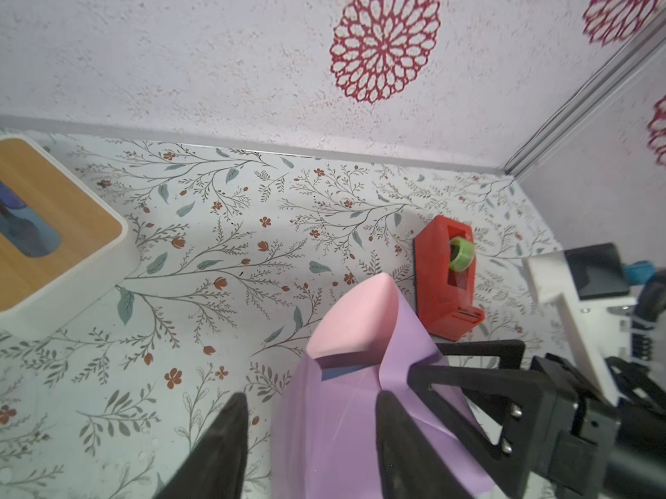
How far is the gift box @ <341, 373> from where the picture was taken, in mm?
Approximately 195 mm
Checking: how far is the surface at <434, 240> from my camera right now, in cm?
Approximately 40.8 cm
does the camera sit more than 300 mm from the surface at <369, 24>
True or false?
True
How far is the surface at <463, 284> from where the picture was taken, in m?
Approximately 0.381 m
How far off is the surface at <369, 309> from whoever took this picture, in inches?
Approximately 7.5 in
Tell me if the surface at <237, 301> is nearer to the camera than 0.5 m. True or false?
True
